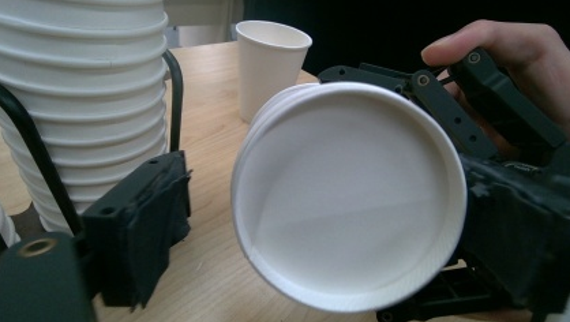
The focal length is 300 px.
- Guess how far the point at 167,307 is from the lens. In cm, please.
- 19.0 cm.
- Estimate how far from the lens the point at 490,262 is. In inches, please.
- 3.1 in.
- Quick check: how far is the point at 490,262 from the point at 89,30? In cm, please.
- 16.7 cm.
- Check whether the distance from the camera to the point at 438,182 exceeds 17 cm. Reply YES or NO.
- NO.
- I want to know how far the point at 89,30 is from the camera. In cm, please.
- 12.4 cm.
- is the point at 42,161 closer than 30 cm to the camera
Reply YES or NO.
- YES.
